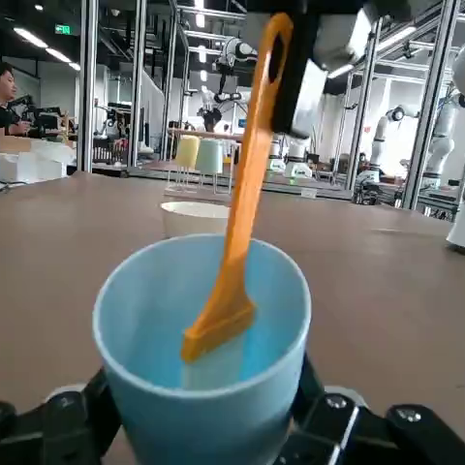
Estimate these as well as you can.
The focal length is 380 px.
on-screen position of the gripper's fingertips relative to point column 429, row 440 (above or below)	above
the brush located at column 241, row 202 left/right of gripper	right
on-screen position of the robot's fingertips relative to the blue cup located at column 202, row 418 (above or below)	above
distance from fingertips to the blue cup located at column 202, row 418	2.6 inches
